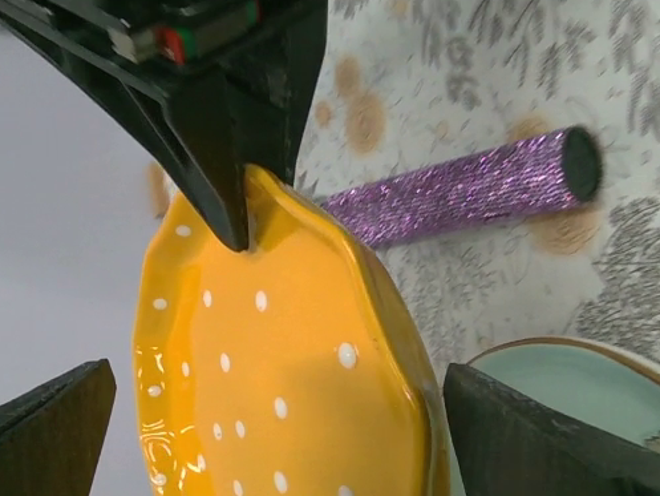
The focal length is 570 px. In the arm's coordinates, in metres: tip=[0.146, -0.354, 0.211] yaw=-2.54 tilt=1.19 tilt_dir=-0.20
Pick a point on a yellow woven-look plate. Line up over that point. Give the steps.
Yellow woven-look plate: at (294, 431)
Going straight down, the gripper lands at: (384, 360)
Offset right in the picture: about -0.050 m
Offset up in the picture: about -0.038 m
Picture right, in the arm's axes = (cos(yaw), sin(yaw)) = (cos(-2.54), sin(-2.54)) = (-0.824, -0.566)
Picture up, in the arm's axes = (-sin(yaw), cos(yaw)) = (0.566, -0.824)
Move = offset right * picture right + offset up * picture up = -0.050 * (-0.824, -0.566) + (-0.038) * (0.566, -0.824) = (0.020, 0.060) m
New position = tip + move = (0.146, -0.354) + (0.020, 0.060) = (0.166, -0.294) m
Distance to move = sqrt(0.020^2 + 0.060^2) = 0.063 m
Already lined up (within 0.02 m)? 0.063 >= 0.02, so no
